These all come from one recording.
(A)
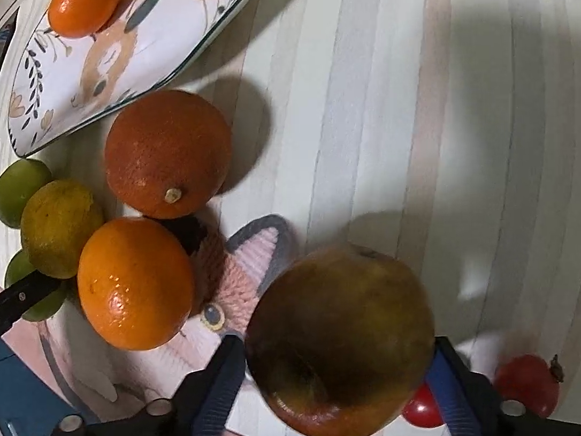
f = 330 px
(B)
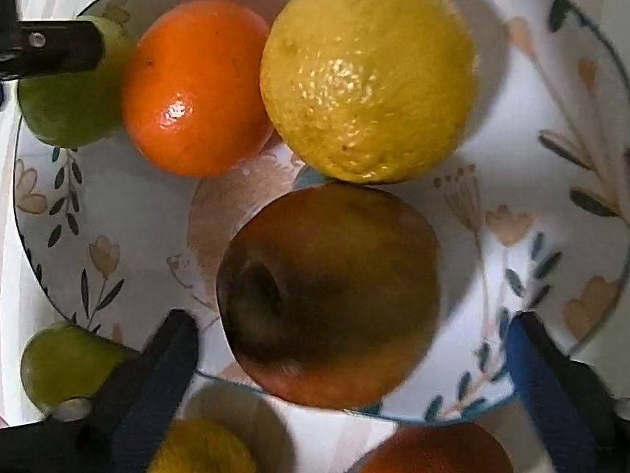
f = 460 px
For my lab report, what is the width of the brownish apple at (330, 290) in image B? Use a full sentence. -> The span of the brownish apple at (330, 290) in image B from edge to edge is 58 mm.
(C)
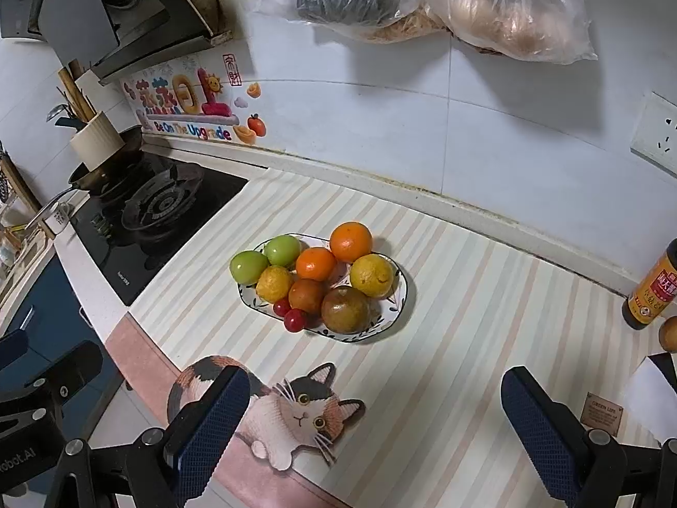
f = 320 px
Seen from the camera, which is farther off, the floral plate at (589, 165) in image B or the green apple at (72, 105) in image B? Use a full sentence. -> Checking the floral plate at (589, 165) in image B against the green apple at (72, 105) in image B, the farther from the camera turns out to be the green apple.
